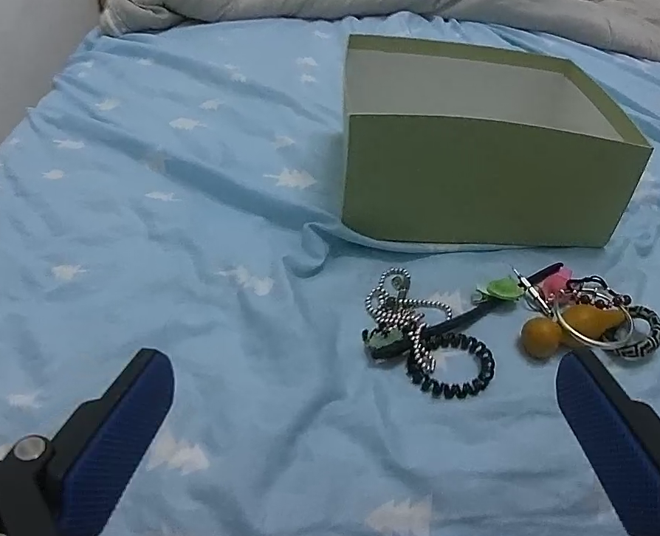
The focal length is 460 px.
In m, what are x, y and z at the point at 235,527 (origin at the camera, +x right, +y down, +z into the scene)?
(-0.052, 0.140, 0.212)

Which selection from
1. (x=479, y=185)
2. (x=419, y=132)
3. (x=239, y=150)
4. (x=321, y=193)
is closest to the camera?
(x=419, y=132)

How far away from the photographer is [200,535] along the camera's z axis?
0.208 metres

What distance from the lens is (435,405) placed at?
25.9cm

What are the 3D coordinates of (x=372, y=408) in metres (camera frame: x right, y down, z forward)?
(0.024, 0.083, 0.258)

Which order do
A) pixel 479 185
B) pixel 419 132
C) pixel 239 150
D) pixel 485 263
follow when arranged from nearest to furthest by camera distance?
pixel 419 132, pixel 479 185, pixel 485 263, pixel 239 150

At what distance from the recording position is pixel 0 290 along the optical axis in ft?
1.016

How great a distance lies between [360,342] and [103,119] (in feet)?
1.375

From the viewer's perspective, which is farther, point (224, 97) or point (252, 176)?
point (224, 97)

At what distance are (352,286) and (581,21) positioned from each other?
796mm

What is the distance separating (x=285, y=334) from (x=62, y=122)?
43.1 cm

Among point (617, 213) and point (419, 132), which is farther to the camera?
point (617, 213)

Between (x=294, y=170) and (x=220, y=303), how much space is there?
0.169m

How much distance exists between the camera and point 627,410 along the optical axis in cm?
7.7

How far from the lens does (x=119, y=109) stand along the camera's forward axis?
0.507 meters

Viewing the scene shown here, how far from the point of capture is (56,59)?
3.848ft

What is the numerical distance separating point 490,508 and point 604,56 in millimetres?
840

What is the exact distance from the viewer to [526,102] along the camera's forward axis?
0.433 m

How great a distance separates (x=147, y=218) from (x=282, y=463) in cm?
24.0

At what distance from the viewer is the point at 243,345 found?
11.16 inches

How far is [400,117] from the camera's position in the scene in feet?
0.912

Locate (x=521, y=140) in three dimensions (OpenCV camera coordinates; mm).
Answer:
(132, -87, 286)
